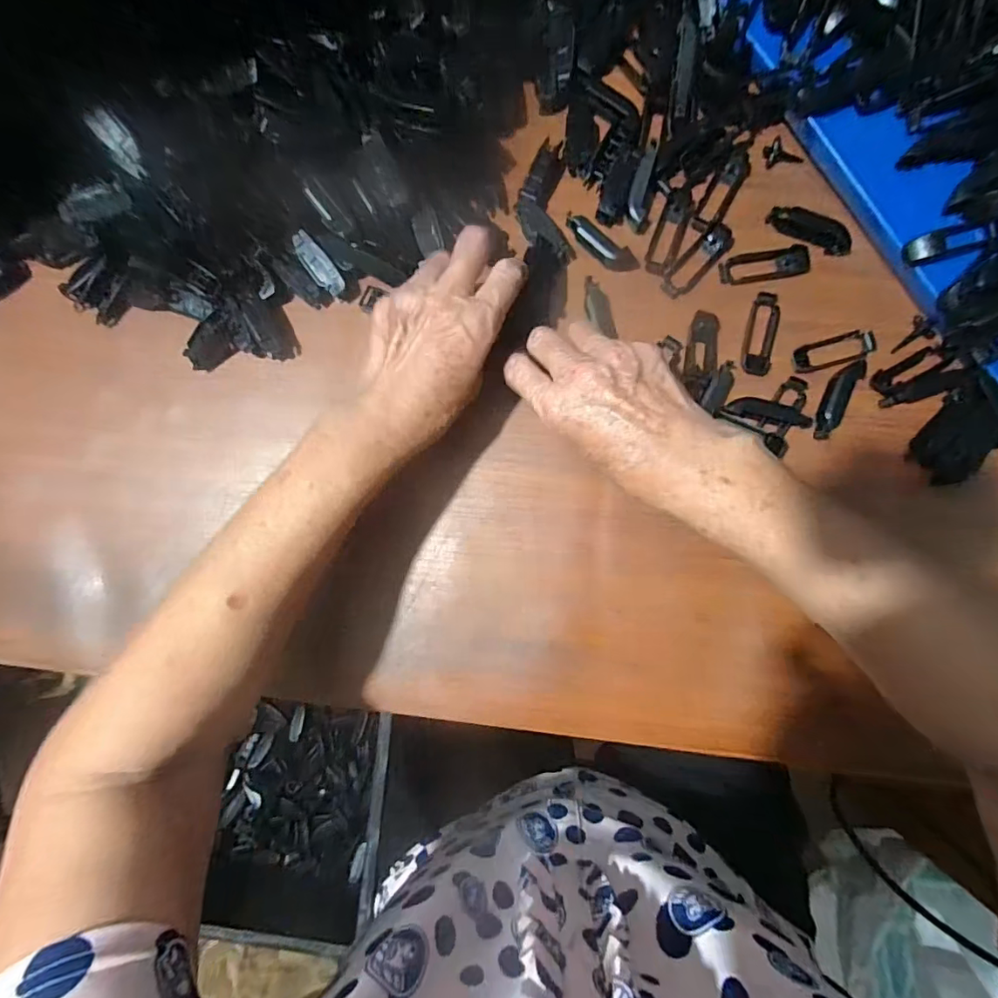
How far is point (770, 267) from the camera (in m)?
0.337
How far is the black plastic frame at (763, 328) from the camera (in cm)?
34.0
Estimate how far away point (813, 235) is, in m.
0.331
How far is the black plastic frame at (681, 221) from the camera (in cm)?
34.7
